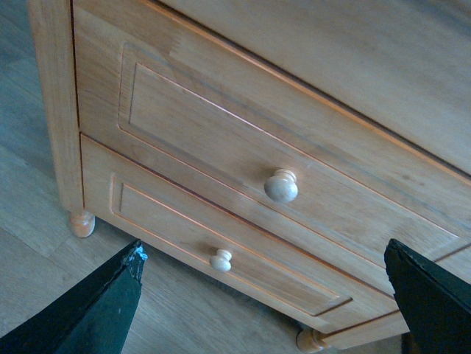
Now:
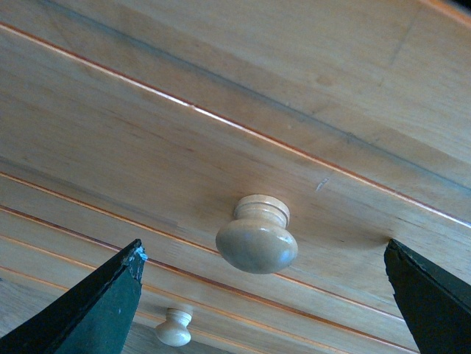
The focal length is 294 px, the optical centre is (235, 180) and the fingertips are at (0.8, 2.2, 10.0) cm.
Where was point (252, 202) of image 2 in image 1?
[280, 171]
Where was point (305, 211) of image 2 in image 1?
[302, 178]
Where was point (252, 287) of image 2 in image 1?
[274, 227]
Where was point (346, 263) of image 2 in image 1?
[322, 209]
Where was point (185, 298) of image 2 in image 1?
[231, 239]
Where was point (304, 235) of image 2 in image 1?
[302, 191]
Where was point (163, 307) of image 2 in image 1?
[215, 248]
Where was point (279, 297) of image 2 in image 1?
[287, 235]
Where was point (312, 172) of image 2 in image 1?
[305, 159]
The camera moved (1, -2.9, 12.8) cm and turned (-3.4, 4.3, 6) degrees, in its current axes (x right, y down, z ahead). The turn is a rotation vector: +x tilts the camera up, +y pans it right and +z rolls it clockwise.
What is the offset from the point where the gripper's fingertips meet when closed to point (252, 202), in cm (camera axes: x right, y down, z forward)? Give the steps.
Match in image 1: (280, 171)
Lens distortion: small
Without the rotation = (280, 171) rotated by (3.4, -4.3, -6) degrees = (256, 150)
Shift in y = 150 - 202 = -52 px
Pixels from centre = 150 - 180 = -30 px
Depth = (focal length · move down - pixels from centre · move ahead) / shift = (294 · (-2.9) - (-30) · 12.8) / (-52) = (-852.6 - (-384)) / (-52) = -468.6 / (-52) = 9.0 cm
Right of the camera = (x - centre x) · depth / focal length = (252 - 235) · 9.0 / 294 = 0.5 cm
Down from the camera = (y - centre y) · depth / focal length = (202 - 180) · 9.0 / 294 = 0.7 cm
From the fingertips = (right, down, depth) - fingertips = (0.5, 0.7, 9.0) - (0.8, 2.2, 10.0) = (-0.3, -1.5, -1.0) cm
Between the fingers? no
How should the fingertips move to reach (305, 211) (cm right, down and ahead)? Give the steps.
Match in image 1: (302, 178)
Lens distortion: small
Without the rotation = (302, 178) rotated by (3.4, -4.3, -6) degrees = (278, 155)
Shift in y = 155 - 211 = -56 px
Pixels from centre = 155 - 180 = -25 px
Depth = (focal length · move down - pixels from centre · move ahead) / shift = (294 · (-2.9) - (-25) · 12.8) / (-56) = (-852.6 - (-320)) / (-56) = -532.6 / (-56) = 9.5 cm
Right of the camera = (x - centre x) · depth / focal length = (305 - 235) · 9.5 / 294 = 2.3 cm
Down from the camera = (y - centre y) · depth / focal length = (211 - 180) · 9.5 / 294 = 1.0 cm
From the fingertips = (right, down, depth) - fingertips = (2.3, 1.0, 9.5) - (0.8, 2.2, 10.0) = (1.5, -1.2, -0.5) cm
Between the fingers? maybe
